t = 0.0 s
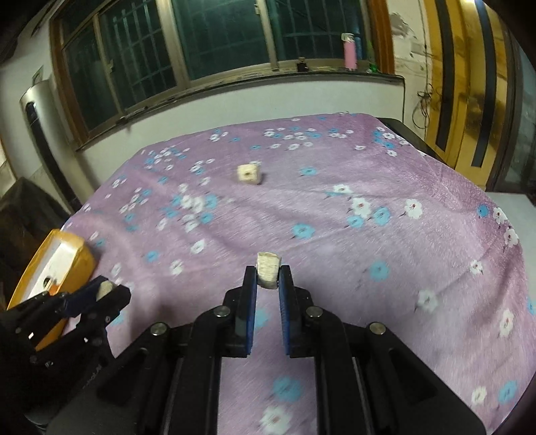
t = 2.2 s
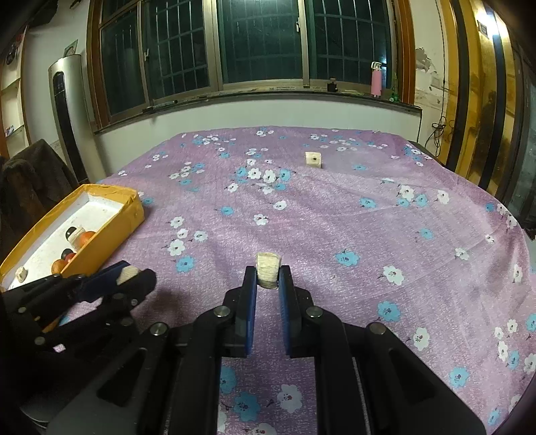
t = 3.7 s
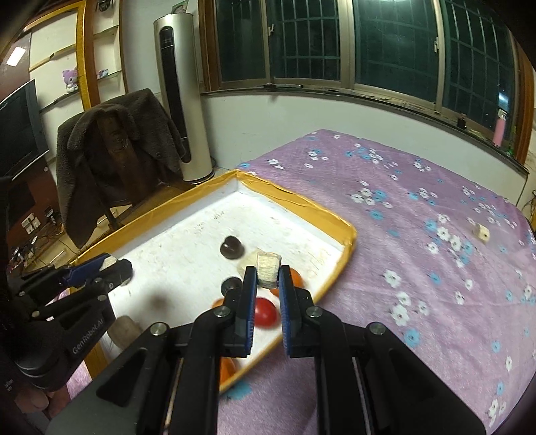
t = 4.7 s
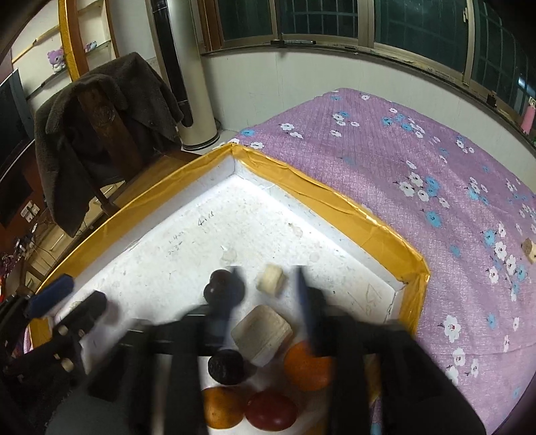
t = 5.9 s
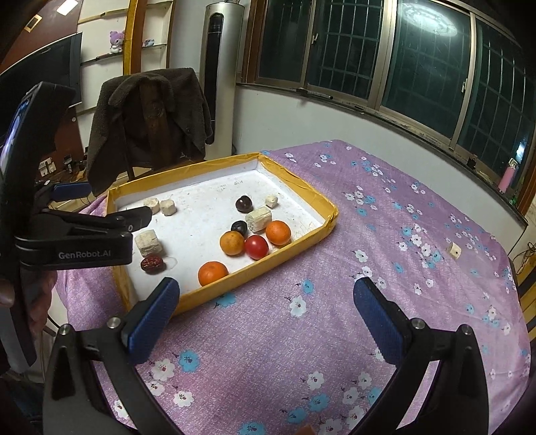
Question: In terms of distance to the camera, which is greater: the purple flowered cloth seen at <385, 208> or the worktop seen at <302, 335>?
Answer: The purple flowered cloth.

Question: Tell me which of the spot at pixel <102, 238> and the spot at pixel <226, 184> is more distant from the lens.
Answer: The spot at pixel <226, 184>.

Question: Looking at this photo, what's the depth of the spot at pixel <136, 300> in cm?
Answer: 18.0 centimeters.

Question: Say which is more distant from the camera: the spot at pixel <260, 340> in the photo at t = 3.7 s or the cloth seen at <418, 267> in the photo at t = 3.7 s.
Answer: The cloth seen at <418, 267> in the photo at t = 3.7 s.

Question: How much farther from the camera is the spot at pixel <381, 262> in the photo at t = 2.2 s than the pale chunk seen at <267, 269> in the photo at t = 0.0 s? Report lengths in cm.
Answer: 6.1 centimeters.

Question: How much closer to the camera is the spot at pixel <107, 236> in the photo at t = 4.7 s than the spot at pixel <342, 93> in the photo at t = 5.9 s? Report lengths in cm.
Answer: 107.9 centimeters.

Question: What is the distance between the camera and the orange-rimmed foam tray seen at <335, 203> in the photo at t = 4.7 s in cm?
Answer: 15.1 centimeters.

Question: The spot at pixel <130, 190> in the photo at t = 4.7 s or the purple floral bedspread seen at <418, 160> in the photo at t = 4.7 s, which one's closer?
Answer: The purple floral bedspread seen at <418, 160> in the photo at t = 4.7 s.

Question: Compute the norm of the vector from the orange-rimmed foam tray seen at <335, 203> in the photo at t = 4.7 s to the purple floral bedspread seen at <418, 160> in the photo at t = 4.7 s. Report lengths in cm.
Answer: 20.8 centimeters.

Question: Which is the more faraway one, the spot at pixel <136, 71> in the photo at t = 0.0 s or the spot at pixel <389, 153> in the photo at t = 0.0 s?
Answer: The spot at pixel <136, 71> in the photo at t = 0.0 s.

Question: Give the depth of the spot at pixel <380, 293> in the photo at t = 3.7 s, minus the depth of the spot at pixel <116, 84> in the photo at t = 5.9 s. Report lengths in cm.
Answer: -32.4 centimeters.

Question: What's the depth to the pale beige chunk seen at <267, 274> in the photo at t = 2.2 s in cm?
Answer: 11.1 centimeters.

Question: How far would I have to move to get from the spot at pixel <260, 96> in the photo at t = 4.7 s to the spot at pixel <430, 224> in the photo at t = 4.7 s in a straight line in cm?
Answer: 149.7 centimeters.

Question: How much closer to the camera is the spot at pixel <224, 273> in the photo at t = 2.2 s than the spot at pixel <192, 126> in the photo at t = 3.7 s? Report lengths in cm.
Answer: 137.9 centimeters.

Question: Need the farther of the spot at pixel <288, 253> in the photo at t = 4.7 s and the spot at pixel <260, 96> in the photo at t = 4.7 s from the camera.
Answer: The spot at pixel <260, 96> in the photo at t = 4.7 s.

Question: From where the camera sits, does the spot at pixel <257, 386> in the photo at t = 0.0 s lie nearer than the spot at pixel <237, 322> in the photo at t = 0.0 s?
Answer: No.

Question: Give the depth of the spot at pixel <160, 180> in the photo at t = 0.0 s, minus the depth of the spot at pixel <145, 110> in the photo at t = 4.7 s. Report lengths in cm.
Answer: -27.3 centimeters.

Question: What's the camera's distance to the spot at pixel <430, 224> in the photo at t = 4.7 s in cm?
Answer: 16.8 centimeters.

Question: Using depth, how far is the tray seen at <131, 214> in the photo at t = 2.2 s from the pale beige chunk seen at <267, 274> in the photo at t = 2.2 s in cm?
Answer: 21.8 centimeters.

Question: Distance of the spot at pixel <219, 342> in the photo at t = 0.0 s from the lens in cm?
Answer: 6.5 centimeters.

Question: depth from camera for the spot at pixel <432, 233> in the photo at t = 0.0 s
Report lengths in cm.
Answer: 16.4 centimeters.

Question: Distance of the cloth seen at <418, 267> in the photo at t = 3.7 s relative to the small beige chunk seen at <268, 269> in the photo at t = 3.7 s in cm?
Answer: 21.5 centimeters.

